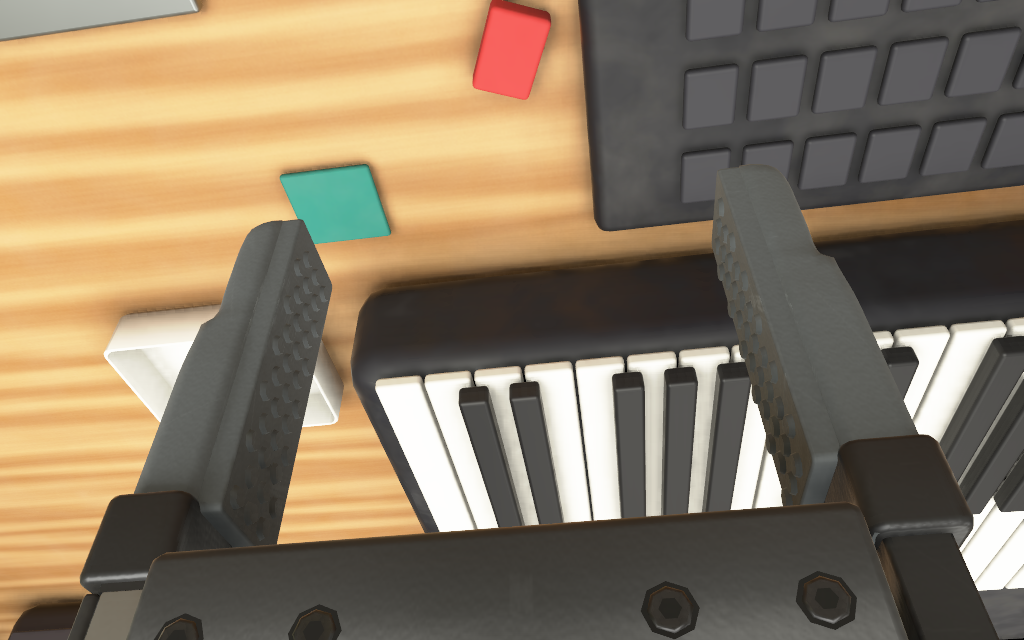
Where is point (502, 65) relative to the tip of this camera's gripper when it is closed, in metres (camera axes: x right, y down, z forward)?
(-0.005, -0.127, 0.288)

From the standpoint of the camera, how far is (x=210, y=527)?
92 mm

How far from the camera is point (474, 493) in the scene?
0.588m

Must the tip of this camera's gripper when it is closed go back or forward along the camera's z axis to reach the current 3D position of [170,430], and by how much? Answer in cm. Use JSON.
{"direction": "back", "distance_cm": 3.2}

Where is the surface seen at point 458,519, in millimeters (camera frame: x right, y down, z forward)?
(-45, 167, 620)

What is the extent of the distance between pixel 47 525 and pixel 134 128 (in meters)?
0.593

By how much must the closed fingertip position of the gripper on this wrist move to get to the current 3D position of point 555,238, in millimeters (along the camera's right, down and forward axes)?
(31, -43, 401)

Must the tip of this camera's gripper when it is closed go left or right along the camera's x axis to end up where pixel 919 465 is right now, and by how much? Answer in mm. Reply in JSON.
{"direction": "right", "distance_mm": 43}

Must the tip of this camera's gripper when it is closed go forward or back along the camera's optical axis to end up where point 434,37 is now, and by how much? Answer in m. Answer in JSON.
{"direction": "forward", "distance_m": 0.290}

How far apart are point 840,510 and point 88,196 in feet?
1.782

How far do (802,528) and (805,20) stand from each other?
384mm

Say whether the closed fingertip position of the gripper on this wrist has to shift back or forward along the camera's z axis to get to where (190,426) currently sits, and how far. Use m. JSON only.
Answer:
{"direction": "back", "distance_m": 0.032}

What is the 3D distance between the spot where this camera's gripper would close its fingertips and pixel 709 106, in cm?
33.1

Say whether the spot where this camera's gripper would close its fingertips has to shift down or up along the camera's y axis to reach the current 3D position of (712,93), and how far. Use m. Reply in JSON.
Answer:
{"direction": "up", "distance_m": 0.111}

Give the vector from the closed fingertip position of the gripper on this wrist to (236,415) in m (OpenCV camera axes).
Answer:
(-0.037, 0.028, -0.031)

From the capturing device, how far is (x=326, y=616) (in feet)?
0.220

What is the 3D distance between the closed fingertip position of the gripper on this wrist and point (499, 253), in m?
0.413

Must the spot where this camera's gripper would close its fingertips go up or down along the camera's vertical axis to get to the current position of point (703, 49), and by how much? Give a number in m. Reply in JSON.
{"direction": "up", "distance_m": 0.131}

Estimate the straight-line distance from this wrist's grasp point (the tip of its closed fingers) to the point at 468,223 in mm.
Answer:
395

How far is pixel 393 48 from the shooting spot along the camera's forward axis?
16.68 inches
